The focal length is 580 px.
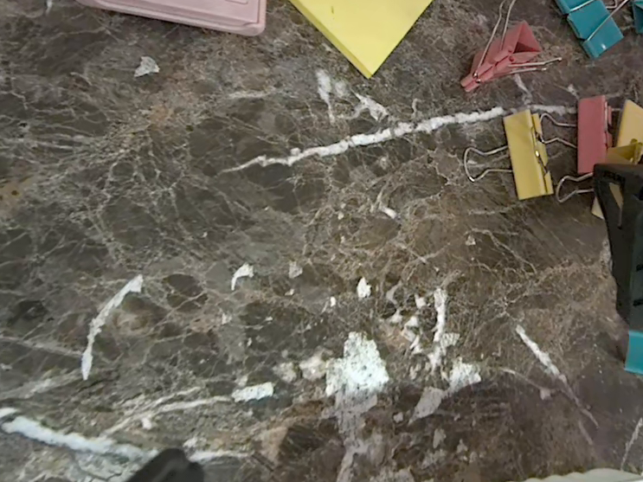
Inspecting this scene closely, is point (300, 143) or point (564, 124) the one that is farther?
point (564, 124)

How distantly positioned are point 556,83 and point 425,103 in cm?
10.7

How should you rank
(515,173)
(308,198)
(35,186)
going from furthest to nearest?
(515,173)
(308,198)
(35,186)

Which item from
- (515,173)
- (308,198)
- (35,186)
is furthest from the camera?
(515,173)

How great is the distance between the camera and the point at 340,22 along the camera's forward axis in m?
0.317

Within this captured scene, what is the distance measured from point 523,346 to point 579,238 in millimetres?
80

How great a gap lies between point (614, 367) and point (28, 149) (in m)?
0.342

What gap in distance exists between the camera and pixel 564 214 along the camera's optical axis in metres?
0.362

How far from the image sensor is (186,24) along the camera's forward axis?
299mm

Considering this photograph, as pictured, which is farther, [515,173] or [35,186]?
[515,173]

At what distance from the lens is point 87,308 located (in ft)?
0.939

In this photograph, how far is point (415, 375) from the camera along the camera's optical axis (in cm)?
32.5

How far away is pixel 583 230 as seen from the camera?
14.41 inches

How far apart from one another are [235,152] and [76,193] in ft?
0.219

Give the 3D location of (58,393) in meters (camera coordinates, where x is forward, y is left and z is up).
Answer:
(0.282, 0.099, -0.054)

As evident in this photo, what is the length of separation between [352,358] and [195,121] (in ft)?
0.443

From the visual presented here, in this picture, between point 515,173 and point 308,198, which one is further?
point 515,173

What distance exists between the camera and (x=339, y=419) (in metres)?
0.313

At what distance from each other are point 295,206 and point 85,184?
0.090m

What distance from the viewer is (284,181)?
1.022 feet

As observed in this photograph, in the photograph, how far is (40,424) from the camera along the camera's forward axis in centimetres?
28.0

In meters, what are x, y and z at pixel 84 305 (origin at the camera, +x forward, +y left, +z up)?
(0.286, 0.093, -0.022)

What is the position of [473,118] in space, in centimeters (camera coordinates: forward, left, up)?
(34.6, -9.4, 7.1)
